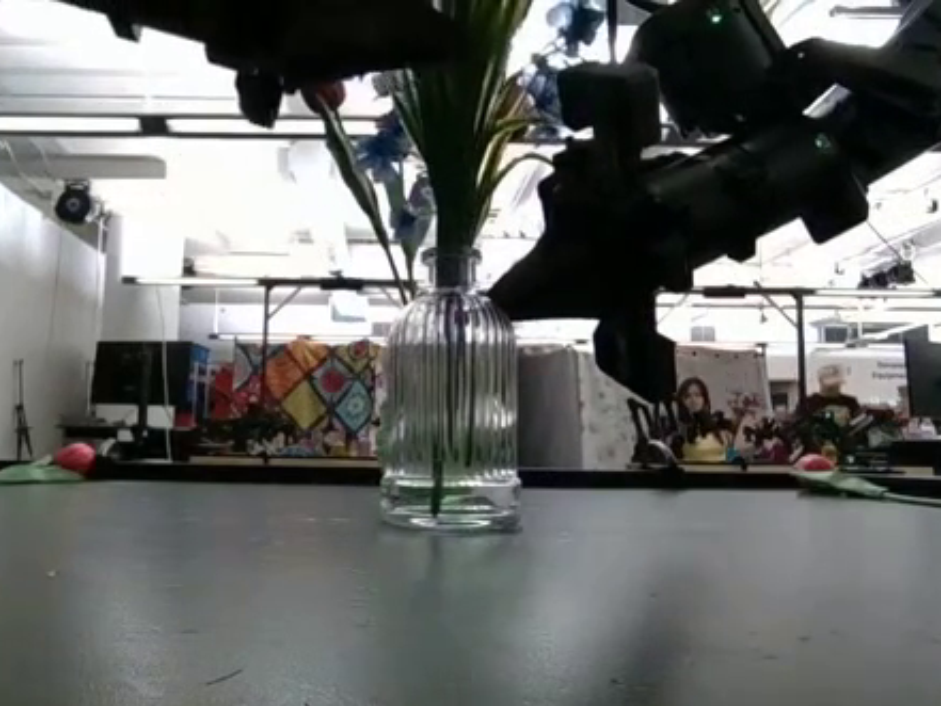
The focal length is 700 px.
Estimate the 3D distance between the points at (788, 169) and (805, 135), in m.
0.024
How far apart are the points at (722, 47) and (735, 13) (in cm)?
2.2
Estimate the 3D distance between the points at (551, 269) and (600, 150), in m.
0.062
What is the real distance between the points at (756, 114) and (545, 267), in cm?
17.1
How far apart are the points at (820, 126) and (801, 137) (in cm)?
1.4
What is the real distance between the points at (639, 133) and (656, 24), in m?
0.121
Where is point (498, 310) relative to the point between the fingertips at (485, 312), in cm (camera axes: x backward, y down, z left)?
0.6, 0.0, -0.5
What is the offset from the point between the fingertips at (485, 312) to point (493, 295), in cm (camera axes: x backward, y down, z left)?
0.1, -0.8, -0.4
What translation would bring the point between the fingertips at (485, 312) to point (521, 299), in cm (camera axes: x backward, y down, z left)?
0.8, -0.5, -1.7
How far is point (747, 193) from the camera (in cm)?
34.4
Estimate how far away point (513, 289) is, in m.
0.345
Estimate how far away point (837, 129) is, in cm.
37.7
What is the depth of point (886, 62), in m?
0.343
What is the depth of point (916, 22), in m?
0.358
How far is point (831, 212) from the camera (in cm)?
38.0
